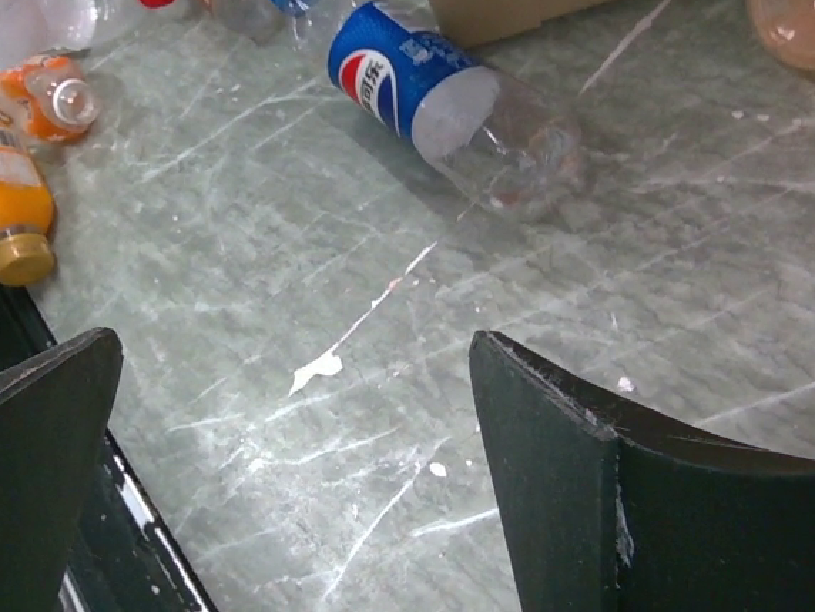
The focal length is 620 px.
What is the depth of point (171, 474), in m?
0.35
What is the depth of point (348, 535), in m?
0.30
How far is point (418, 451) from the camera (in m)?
0.31
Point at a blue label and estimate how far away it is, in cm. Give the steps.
Position in the image: (393, 59)
Endpoints: (363, 106), (423, 27)
Apparent size = sqrt((423 - 363)**2 + (106 - 27)**2) = 99 px
Real size ~ 5.0 cm
Distance = focal length * real size / apparent size = 620 * 5.0 / 99 = 31.3 cm
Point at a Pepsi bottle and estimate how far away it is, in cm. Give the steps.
Position in the image: (495, 134)
Endpoints: (389, 127), (447, 39)
Apparent size = sqrt((447 - 389)**2 + (127 - 39)**2) = 105 px
Real size ~ 5.4 cm
Distance = focal length * real size / apparent size = 620 * 5.4 / 105 = 31.9 cm
